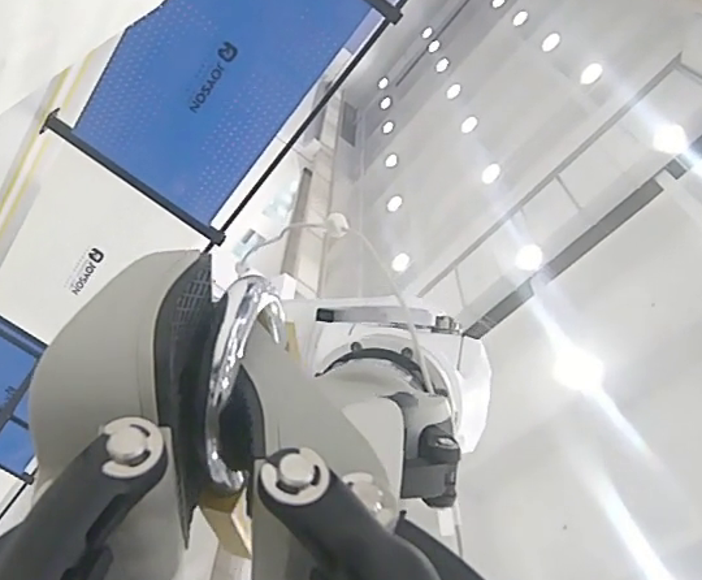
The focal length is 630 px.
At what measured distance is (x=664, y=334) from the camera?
7704 millimetres

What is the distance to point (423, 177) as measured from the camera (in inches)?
401.67

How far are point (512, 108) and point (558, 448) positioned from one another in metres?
4.689

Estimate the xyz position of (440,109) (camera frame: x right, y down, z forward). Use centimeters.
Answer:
(135.9, -281.0, 1027.5)

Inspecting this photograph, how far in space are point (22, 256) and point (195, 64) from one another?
1974 millimetres

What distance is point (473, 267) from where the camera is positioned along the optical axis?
30.526 ft

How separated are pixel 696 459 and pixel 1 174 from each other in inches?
293.33

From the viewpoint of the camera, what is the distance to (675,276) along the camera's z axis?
25.379 ft

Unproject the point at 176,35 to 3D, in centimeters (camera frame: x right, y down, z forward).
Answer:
(-86.8, -128.2, 306.4)

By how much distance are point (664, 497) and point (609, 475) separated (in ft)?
2.008

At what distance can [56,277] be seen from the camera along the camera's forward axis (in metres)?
4.092

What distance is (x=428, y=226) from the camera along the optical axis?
9.898 meters

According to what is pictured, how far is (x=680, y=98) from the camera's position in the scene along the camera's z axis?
796.4 cm

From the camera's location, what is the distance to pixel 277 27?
3025 mm

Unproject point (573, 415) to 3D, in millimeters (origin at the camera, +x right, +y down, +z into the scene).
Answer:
(2728, 1562, 8223)

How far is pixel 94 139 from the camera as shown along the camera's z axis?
3.416 m
